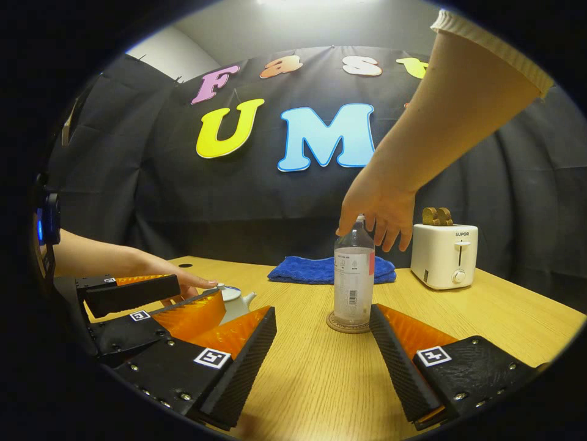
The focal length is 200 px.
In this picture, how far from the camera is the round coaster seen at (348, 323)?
26.5cm.
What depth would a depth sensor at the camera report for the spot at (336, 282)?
27.9cm.
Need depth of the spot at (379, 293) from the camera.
39.8cm.
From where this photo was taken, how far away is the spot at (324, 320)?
30.3cm.
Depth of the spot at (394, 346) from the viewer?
7.3cm.
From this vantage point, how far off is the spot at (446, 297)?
29.9cm.
